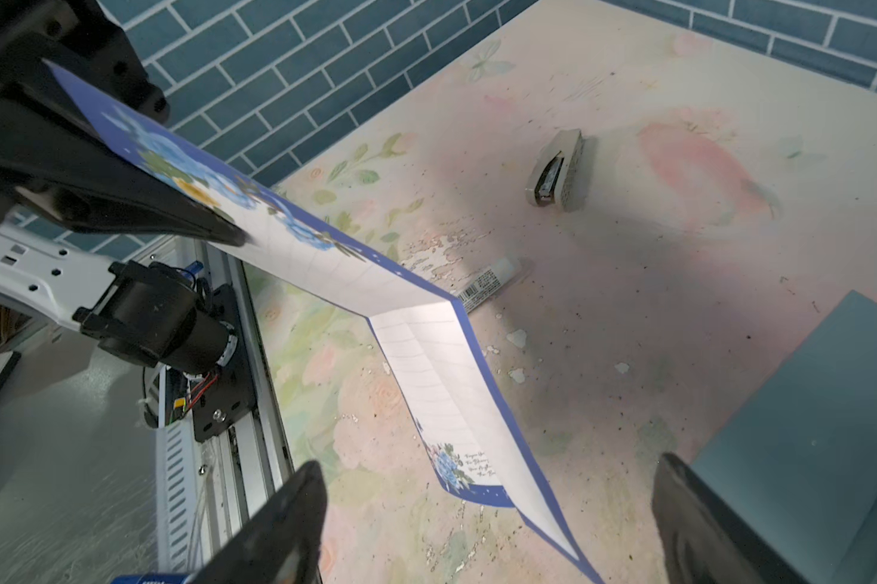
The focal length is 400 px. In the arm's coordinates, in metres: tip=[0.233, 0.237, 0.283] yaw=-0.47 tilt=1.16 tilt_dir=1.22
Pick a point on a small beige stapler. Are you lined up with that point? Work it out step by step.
Small beige stapler: at (550, 179)
Spot straight below the gripper: (579, 557)
Gap right in the image ~ 0.024 m (measured parallel to the ground, though from here the point appears left of the landing spot)
Gap up in the image ~ 0.335 m
Image right, in the arm's axes = (cos(yaw), sin(yaw)) = (cos(-0.47), sin(-0.47)) = (0.892, -0.453)
Image up, in the arm's axes = (-sin(yaw), cos(yaw)) = (0.453, 0.892)
Move = gap right * image right + gap up * image up = 0.024 * (0.892, -0.453) + 0.335 * (0.453, 0.892) = (0.173, 0.288) m
New position = tip + move = (0.233, 0.237) + (0.173, 0.288) = (0.406, 0.525) m
Distance to move = sqrt(0.173**2 + 0.288**2) = 0.336 m
Lined up (within 0.02 m)? 0.336 >= 0.02, so no
